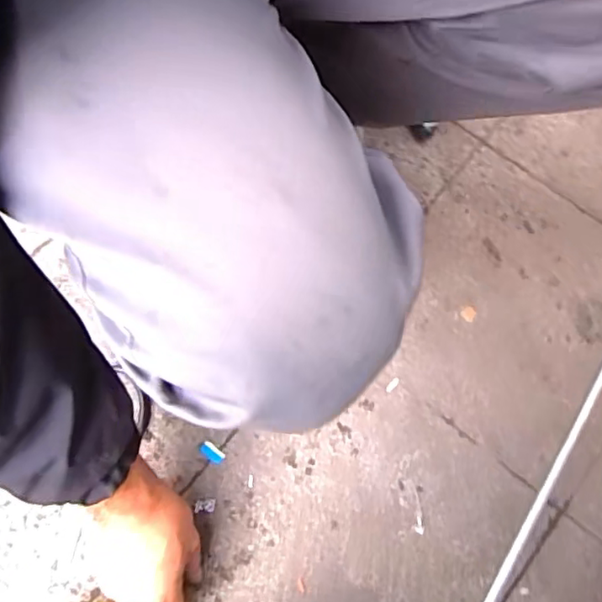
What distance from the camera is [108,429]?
402 millimetres

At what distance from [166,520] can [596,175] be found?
61.5cm

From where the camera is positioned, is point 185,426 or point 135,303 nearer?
point 135,303

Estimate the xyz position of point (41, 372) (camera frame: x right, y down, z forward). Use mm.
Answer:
(-148, 40, 337)

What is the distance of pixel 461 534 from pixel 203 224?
0.472 m

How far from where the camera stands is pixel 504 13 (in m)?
0.379

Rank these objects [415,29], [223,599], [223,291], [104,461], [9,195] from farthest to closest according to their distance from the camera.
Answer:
1. [223,599]
2. [415,29]
3. [104,461]
4. [9,195]
5. [223,291]

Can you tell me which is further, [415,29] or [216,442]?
[216,442]

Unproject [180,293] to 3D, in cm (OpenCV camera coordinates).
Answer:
(-5.1, -0.3, 25.0)

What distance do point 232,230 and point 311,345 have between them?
58 mm

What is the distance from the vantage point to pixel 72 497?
41.3 centimetres

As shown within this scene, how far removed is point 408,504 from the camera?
59.1cm

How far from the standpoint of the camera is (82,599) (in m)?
0.562

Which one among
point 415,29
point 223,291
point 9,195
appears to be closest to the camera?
point 223,291

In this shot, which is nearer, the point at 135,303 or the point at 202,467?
the point at 135,303

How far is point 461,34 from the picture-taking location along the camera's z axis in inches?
16.66

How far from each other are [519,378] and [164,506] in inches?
15.27

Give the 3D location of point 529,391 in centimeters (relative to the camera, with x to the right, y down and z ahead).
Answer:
(24.4, 9.7, 63.5)

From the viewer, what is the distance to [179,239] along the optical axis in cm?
24.7

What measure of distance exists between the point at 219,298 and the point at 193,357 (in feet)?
0.106

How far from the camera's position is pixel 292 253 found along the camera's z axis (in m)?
0.246

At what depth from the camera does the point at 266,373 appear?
0.830ft

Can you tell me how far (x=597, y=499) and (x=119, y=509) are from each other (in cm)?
46.4
